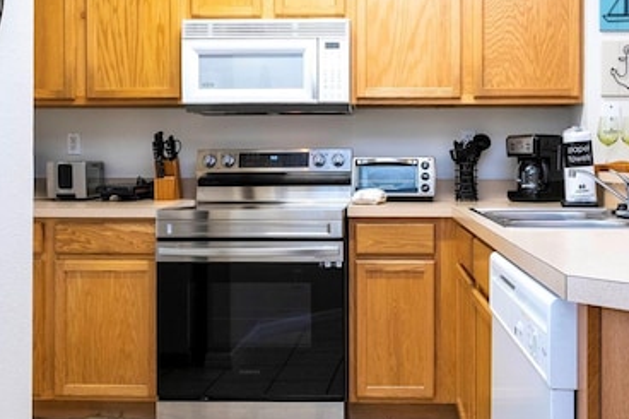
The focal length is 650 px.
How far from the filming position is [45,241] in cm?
283

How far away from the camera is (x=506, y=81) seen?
290 cm

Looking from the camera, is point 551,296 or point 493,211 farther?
point 493,211

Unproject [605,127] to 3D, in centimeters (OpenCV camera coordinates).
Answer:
(125, -35, 270)

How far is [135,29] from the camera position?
120 inches

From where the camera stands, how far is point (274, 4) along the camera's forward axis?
2.98 m

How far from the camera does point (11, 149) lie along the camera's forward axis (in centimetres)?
139

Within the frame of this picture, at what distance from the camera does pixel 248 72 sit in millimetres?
2934

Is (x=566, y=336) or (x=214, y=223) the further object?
(x=214, y=223)

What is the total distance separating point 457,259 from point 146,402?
146 centimetres

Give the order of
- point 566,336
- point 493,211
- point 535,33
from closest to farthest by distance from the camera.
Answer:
1. point 566,336
2. point 493,211
3. point 535,33

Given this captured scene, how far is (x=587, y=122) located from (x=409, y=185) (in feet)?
2.81

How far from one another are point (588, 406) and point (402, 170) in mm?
2096

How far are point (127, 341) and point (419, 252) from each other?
1.27m

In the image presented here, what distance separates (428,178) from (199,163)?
3.65ft

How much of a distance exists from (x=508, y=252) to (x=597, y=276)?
465mm

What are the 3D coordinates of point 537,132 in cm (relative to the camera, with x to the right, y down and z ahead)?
(112, -39, 318)

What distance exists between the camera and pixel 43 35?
10.2 feet

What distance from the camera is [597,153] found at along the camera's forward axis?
9.46 ft

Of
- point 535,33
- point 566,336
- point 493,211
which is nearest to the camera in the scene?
point 566,336

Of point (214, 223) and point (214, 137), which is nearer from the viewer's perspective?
point (214, 223)

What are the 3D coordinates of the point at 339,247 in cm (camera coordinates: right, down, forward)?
(10, 15, 264)

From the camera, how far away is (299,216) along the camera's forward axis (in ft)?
8.71
